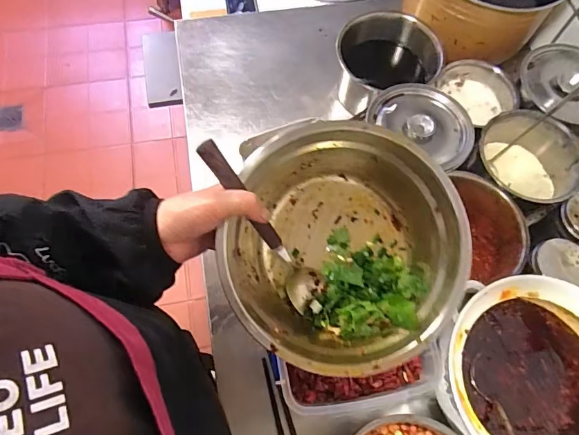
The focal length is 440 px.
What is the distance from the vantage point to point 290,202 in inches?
17.98

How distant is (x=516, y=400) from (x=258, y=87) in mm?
553

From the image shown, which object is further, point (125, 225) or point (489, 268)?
point (489, 268)

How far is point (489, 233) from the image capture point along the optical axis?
1.908 ft

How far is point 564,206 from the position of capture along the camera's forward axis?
0.53 metres

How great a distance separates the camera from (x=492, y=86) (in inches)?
25.28

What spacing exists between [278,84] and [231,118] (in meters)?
0.10

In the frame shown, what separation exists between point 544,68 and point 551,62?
13 mm

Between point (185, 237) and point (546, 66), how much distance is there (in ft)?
1.85

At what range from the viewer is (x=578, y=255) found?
0.50m

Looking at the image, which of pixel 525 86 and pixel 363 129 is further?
pixel 525 86

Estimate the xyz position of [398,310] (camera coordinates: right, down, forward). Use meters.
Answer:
(0.098, 0.083, 0.395)

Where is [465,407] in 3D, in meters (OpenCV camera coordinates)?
(0.177, 0.191, 0.444)

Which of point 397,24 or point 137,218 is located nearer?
point 137,218

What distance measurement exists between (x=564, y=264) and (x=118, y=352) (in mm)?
480

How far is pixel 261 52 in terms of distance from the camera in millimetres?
732

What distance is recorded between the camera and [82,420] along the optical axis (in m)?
0.20

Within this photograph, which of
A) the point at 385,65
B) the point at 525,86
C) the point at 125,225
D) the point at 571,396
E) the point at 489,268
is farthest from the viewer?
the point at 385,65

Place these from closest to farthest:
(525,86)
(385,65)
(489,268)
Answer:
(489,268) < (525,86) < (385,65)

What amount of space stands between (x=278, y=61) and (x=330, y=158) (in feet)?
1.21

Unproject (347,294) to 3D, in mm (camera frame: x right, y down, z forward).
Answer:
(55, 73, 422)

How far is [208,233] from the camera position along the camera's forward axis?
377 mm

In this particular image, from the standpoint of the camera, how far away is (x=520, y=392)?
0.48 m
